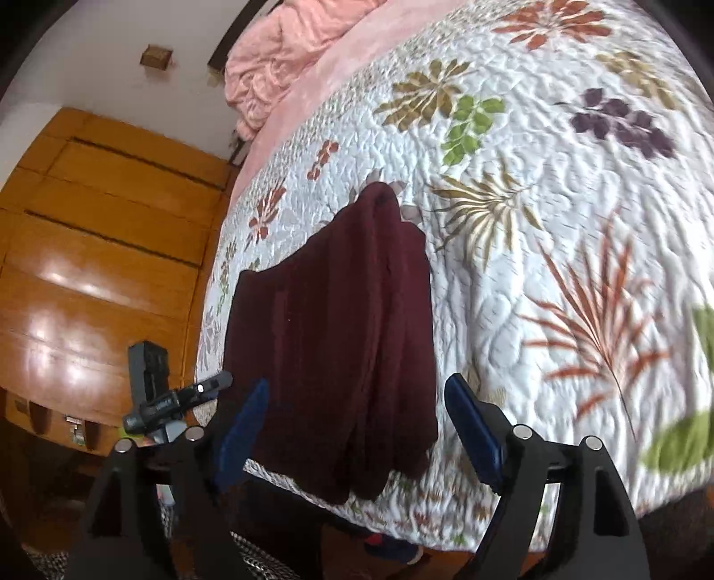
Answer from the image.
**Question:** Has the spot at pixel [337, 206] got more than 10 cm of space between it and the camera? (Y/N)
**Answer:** Y

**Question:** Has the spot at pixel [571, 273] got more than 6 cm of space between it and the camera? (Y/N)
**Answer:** Y

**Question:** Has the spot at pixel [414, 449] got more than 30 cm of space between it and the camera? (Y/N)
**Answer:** N

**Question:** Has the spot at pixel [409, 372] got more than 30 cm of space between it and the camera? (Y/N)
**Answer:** N

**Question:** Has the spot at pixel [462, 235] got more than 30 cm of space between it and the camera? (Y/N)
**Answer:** N

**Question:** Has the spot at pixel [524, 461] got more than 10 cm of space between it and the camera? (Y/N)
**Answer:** N

